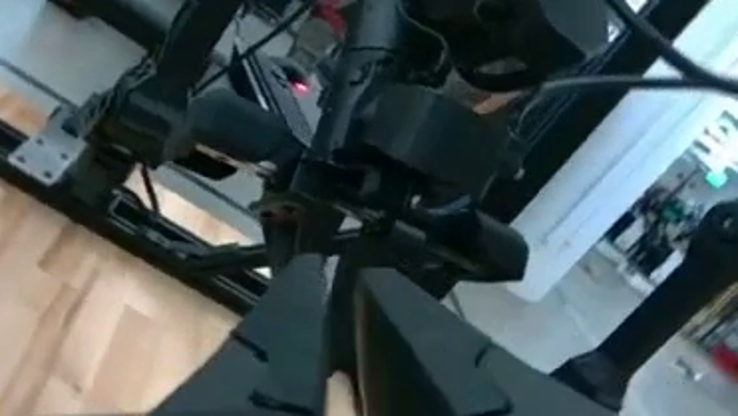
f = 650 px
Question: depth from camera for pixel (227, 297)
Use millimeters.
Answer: Looks like 696 mm.

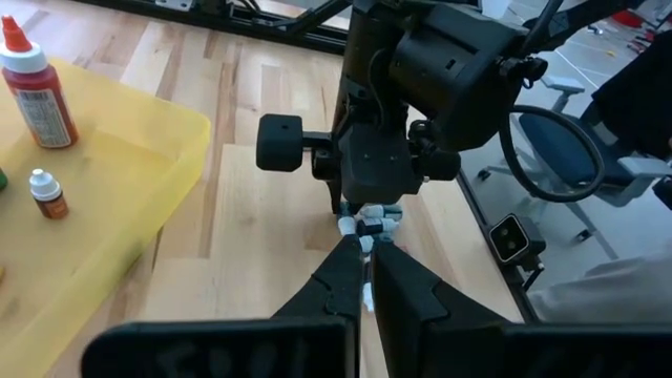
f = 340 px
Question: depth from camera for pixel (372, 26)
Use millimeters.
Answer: Looks like 232 mm.

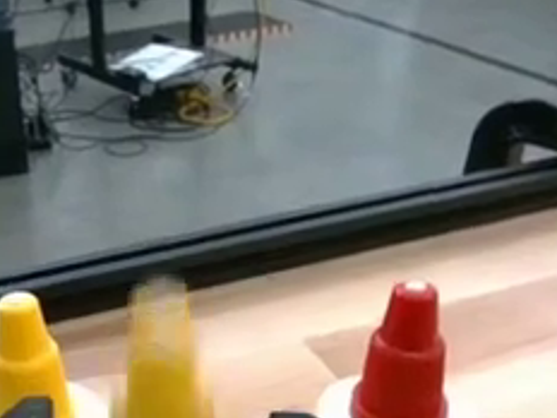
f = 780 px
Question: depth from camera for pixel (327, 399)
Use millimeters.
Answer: Looks like 137 mm.

